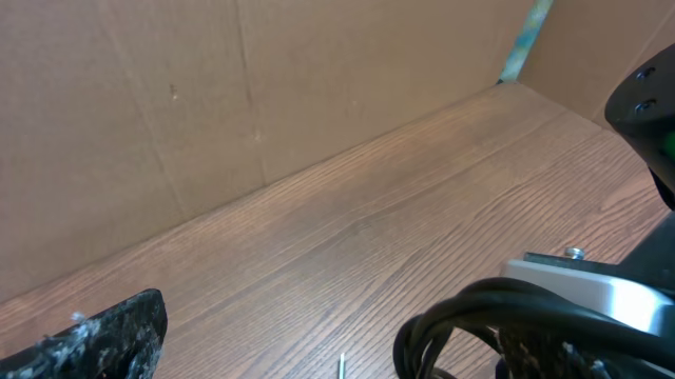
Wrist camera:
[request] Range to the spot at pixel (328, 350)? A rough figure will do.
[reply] 17 inches
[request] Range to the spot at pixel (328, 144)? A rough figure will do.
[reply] 26 inches
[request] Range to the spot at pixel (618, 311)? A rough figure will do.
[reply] 3 inches
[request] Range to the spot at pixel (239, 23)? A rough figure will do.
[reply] 16 inches
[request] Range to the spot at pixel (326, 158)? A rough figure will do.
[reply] 27 inches
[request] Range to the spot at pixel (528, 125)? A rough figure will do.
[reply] 31 inches
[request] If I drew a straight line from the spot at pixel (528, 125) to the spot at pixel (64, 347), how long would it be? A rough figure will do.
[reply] 35 inches
